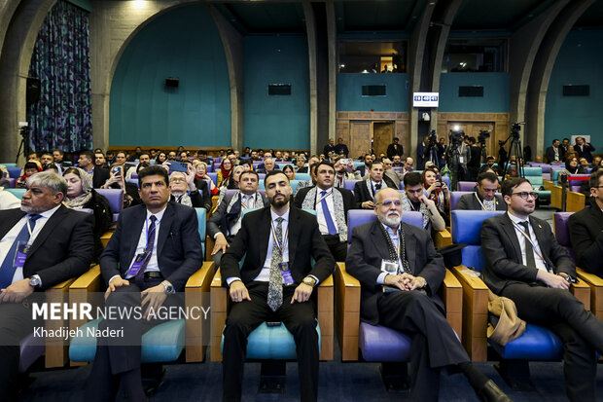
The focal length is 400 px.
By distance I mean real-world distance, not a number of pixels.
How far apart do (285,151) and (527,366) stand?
40.7 feet

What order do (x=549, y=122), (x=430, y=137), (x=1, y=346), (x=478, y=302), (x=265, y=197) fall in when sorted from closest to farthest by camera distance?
(x=1, y=346), (x=478, y=302), (x=265, y=197), (x=430, y=137), (x=549, y=122)

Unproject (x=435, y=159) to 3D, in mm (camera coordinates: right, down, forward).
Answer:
(3450, -1079, 10312)

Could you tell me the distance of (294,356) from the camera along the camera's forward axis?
6.57 feet

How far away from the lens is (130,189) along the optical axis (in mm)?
4223

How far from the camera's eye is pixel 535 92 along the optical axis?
13086 millimetres

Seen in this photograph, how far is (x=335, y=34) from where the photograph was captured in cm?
1195

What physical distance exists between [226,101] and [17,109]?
6.43 metres

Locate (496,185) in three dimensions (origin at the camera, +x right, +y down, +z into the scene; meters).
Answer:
(1.80, -0.14, 3.69)

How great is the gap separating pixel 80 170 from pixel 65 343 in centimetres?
166

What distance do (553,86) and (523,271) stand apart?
14.0 m

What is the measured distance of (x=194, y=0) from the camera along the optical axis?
10.3 m

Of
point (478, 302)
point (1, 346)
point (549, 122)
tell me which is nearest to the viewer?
point (1, 346)

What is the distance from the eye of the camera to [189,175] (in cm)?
405

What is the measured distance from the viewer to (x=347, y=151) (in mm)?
12523

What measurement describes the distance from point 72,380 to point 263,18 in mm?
12338

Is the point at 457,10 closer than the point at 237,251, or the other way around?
the point at 237,251

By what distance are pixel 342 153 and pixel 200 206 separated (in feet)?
25.7

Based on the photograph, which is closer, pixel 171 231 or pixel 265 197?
pixel 171 231

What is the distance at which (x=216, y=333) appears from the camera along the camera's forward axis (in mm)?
2203

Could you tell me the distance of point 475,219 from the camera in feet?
9.09

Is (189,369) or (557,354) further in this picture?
(189,369)

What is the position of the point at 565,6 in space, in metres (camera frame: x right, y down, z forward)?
(7.43, -5.47, 11.24)
